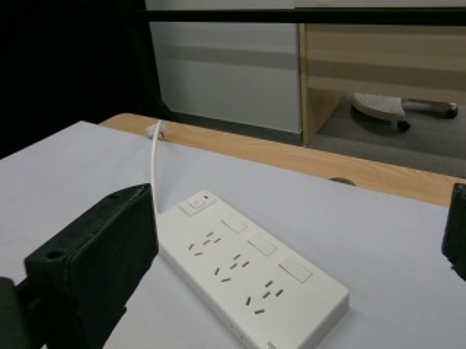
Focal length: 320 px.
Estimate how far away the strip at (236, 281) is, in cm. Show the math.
True size ≈ 8.9 cm
Edge pixels: (214, 313), (270, 234)
Apparent size = √((270 − 214)² + (313 − 234)²) = 97 px
Depth = focal length × true size / apparent size = 320 × 8.9 / 97 = 29.4 cm
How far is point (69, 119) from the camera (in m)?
1.235
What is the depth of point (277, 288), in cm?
26.8
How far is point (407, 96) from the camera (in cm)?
133.6
